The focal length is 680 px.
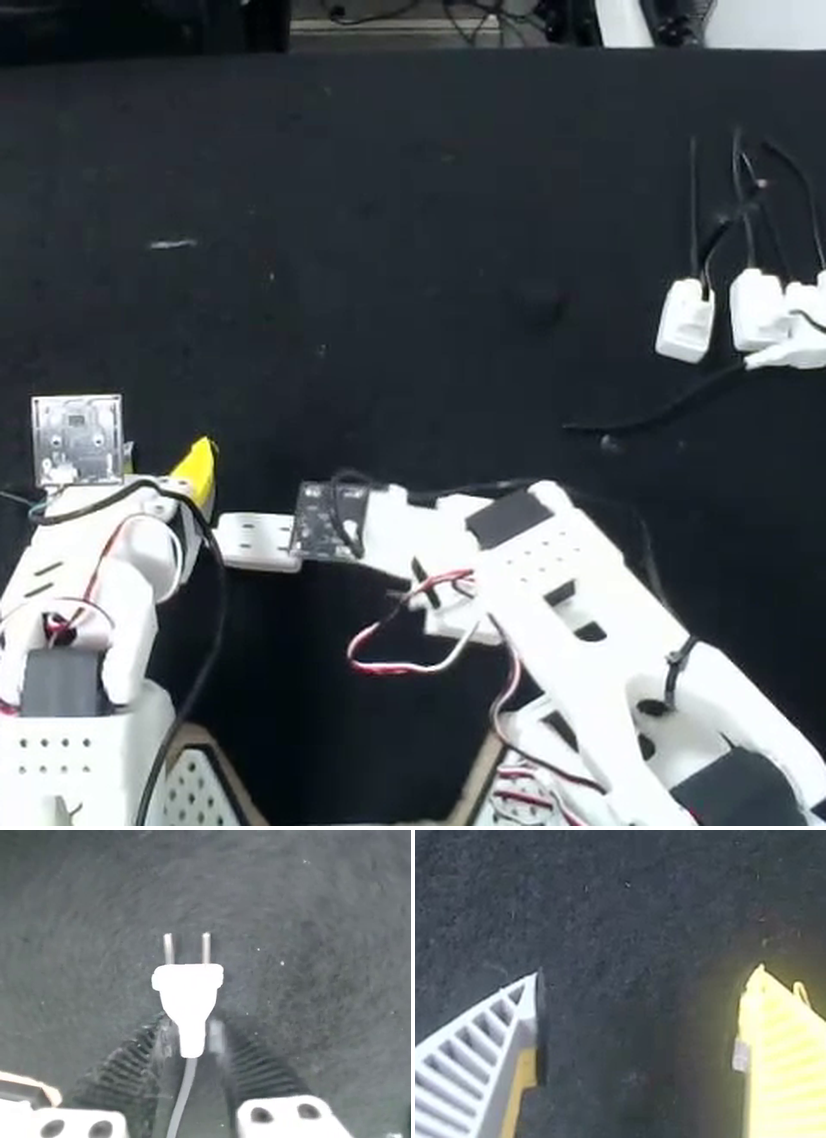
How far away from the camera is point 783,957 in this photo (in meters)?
0.201

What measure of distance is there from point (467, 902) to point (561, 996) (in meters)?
0.042

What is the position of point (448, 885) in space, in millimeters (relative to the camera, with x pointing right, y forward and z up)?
(-53, 206, 30)

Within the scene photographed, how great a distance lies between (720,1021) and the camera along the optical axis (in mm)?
193

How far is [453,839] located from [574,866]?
0.040 meters

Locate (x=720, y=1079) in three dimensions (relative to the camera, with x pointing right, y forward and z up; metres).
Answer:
(0.027, 0.187, -0.025)

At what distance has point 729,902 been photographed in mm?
209

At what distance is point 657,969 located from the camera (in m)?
0.198

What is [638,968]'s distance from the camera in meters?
0.198

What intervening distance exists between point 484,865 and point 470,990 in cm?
4.2

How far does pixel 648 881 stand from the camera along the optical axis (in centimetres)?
21.0

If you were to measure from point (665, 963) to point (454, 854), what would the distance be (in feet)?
0.246

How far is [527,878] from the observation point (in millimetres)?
208

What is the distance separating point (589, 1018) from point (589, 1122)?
0.090 feet

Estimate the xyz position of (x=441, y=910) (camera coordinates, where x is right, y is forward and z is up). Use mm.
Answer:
(-54, 203, 22)

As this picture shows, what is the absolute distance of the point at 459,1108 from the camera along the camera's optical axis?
3.76 inches

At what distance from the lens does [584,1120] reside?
0.593ft

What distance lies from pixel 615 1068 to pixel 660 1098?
1.4cm
